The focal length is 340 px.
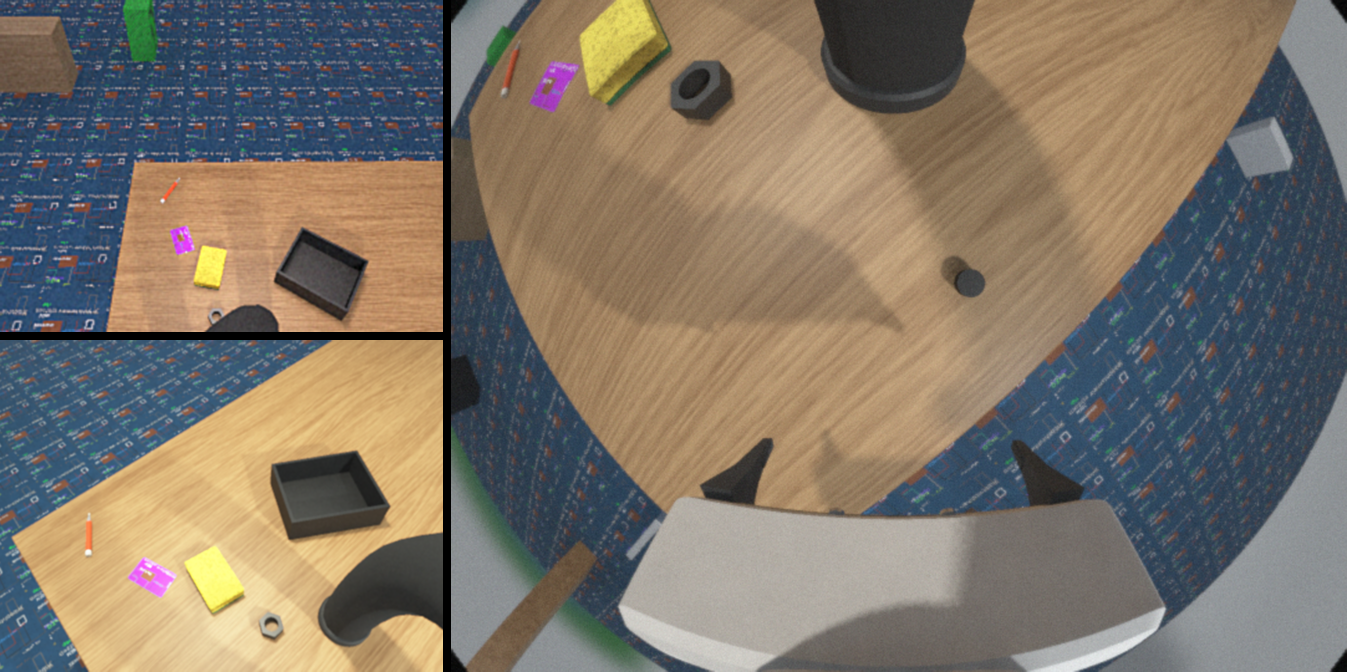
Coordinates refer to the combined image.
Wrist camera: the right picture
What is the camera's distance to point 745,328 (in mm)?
199

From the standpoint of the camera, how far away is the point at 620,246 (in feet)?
0.609

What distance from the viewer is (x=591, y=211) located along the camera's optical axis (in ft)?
0.586

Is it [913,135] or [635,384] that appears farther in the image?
[635,384]

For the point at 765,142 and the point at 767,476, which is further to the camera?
the point at 767,476

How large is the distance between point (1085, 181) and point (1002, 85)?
0.277 feet

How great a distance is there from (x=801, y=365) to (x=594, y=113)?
0.294 meters

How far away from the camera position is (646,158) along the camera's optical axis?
0.175 metres

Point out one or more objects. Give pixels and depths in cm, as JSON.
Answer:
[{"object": "nut", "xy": [693, 83], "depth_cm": 15.9}, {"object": "cap", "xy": [969, 283], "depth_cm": 18.7}]

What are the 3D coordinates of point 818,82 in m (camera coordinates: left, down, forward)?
(0.052, -0.163, 0.172)

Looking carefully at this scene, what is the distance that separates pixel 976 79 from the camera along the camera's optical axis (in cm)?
17.4

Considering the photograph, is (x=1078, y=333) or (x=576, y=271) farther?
(x=1078, y=333)

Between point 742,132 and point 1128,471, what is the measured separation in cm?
183.6

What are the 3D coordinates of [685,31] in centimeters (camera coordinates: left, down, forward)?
(17.2, -24.5, 15.5)

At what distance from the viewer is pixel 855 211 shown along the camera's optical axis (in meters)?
0.189

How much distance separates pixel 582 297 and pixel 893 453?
278mm

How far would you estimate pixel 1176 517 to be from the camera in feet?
4.589

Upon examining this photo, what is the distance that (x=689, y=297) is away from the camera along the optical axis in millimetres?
194
